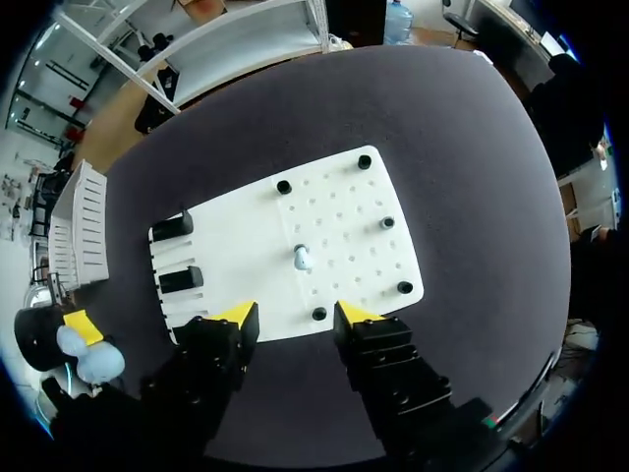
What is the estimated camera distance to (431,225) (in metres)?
0.178

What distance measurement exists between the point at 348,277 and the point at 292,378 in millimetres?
129

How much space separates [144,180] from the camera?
0.829ft

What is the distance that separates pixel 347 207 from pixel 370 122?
0.106 metres

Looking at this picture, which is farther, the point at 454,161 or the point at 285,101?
the point at 285,101

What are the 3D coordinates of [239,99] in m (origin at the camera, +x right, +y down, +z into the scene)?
(-0.086, -0.178, 0.237)

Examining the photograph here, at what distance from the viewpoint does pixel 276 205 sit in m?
0.201

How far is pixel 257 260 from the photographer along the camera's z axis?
197 mm

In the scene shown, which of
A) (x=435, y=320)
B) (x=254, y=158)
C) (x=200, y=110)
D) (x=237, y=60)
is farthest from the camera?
(x=237, y=60)

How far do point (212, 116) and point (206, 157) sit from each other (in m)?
0.068

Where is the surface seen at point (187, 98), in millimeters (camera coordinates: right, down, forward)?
(-797, -905, 1069)

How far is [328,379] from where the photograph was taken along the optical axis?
0.177 m

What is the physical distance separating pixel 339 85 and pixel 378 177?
13.8cm

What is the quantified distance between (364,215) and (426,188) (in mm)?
76

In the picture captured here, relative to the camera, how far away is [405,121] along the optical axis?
0.194m

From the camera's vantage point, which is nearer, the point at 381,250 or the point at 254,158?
the point at 381,250

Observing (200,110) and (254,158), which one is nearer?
(254,158)

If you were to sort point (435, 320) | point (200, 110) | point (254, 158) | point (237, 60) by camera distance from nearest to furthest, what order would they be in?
point (435, 320) → point (254, 158) → point (200, 110) → point (237, 60)

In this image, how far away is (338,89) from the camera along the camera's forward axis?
21.3 cm

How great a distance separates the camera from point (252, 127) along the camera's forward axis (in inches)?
8.89

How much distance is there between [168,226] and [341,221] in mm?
183

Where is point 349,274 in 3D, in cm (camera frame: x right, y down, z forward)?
(4.2, 4.1, 18.1)

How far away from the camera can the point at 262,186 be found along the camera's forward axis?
0.675ft
